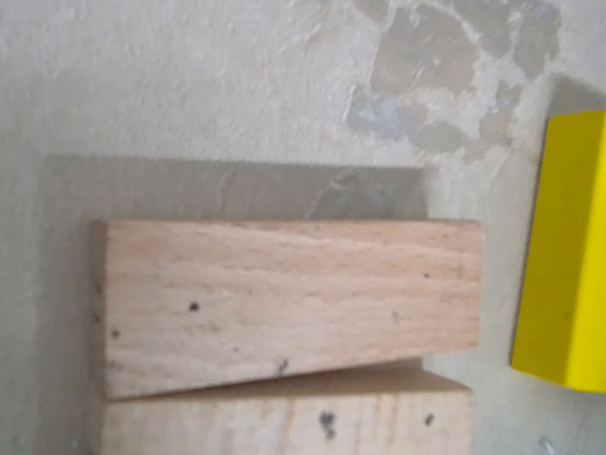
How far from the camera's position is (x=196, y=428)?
0.261 feet

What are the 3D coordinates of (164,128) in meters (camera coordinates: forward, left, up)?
(0.090, 0.025, 0.017)

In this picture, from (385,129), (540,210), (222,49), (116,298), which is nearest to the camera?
(116,298)

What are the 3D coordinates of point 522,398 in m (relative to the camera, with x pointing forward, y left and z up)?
(0.143, -0.054, -0.041)

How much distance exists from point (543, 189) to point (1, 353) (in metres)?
0.127

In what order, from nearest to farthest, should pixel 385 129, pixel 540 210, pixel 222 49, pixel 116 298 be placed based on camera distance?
pixel 116 298, pixel 222 49, pixel 385 129, pixel 540 210

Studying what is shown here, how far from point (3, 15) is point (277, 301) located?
62 mm

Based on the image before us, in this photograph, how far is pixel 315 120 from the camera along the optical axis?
10.7 centimetres

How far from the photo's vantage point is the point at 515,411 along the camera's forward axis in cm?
14.1

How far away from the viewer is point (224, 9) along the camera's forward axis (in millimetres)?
95

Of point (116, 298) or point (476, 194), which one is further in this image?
point (476, 194)

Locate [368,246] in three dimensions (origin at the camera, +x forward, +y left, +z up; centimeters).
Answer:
(9.7, -1.1, -0.3)

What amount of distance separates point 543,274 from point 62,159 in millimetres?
113

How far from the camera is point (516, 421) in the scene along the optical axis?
0.142 metres

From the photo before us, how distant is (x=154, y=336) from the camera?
0.076m

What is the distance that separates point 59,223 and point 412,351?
0.069 metres

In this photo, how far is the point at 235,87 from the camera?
0.097 m

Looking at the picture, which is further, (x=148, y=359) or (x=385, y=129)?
(x=385, y=129)

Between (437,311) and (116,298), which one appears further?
(437,311)

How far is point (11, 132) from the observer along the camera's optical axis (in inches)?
3.03

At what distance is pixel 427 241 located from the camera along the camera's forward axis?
0.104 m

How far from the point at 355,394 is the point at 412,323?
0.017 meters
